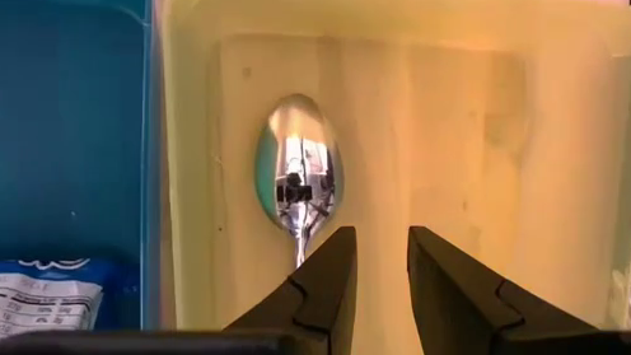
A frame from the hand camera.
- the spoon at (299,180) distance from lens (centimetres): 17.7
- point (575,201) z-depth (centimetres): 20.7
- distance from camera to point (211,6) (centimetres): 14.5
- point (36,181) camera distance (centimetres): 17.7
